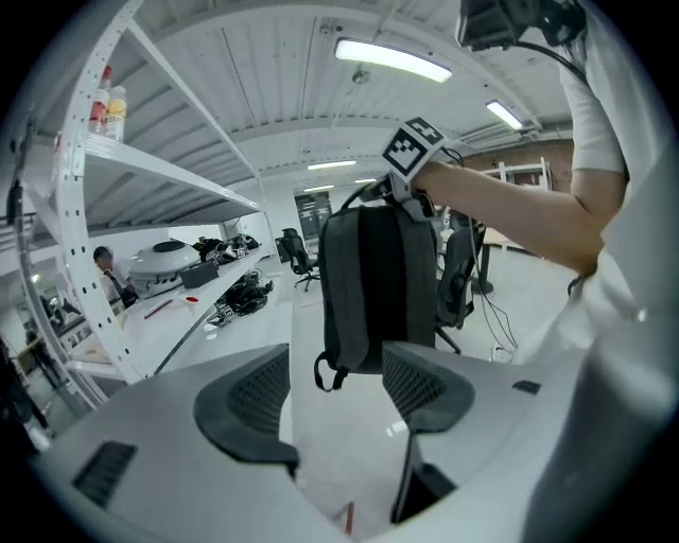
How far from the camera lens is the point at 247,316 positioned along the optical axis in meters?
1.047

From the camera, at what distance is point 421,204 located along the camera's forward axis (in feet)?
0.822

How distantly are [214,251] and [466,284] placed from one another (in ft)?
5.925

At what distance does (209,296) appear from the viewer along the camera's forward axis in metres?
0.431

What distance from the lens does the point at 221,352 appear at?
2.250 ft

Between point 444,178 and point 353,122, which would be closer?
point 444,178

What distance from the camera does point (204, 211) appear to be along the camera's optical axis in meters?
0.891

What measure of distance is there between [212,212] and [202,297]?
983 millimetres

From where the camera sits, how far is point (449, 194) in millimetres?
210

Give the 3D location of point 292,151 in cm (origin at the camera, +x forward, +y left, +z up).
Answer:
(326.9, 111.0, 283.6)

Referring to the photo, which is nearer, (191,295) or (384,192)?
(384,192)

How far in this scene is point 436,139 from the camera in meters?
0.159

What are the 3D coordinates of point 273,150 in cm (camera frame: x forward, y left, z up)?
(296.0, 146.1, 266.5)

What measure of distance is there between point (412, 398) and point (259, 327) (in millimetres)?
1048

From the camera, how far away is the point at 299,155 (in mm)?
3610

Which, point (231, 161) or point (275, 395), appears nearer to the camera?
point (275, 395)

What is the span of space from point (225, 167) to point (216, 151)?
34.1cm

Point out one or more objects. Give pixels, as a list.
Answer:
- bag (379, 287)
